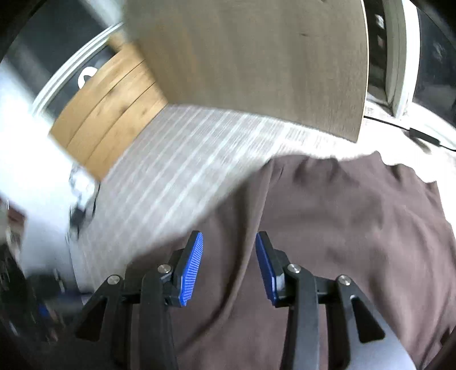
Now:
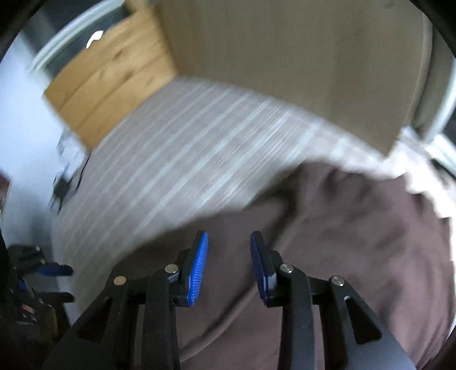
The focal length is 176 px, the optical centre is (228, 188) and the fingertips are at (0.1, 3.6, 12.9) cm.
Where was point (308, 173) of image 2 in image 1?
[280, 164]
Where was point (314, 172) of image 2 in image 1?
[286, 162]
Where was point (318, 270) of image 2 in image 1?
[299, 251]
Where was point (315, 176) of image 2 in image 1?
[287, 166]
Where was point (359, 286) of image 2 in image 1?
[342, 261]
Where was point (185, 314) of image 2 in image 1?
[180, 313]
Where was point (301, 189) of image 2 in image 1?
[272, 179]
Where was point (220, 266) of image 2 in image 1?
[212, 265]
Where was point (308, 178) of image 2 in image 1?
[279, 168]
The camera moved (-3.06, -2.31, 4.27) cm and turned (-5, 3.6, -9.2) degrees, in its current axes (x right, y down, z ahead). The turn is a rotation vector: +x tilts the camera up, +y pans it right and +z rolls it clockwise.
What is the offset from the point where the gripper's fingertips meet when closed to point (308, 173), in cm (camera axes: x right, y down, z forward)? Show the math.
Match in image 1: (280, 164)
Lens distortion: too large to triangulate
Depth ≈ 21.2 cm
Right of the camera ≈ 10.5 cm
Down from the camera ≈ -2.0 cm
Offset = (right, down, depth) - fingertips = (10.5, -2.0, 21.2) - (0.1, 3.6, 12.9) = (10.4, -5.6, 8.3) cm
Between the fingers? no
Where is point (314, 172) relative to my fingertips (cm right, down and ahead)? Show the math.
Match in image 1: (286, 162)
Lens distortion: too large to triangulate
Depth ≈ 21.0 cm
Right of the camera ≈ 11.4 cm
Down from the camera ≈ -2.1 cm
Offset = (right, down, depth) - fingertips = (11.4, -2.1, 21.0) - (0.1, 3.6, 12.9) = (11.3, -5.7, 8.1) cm
Between the fingers? no
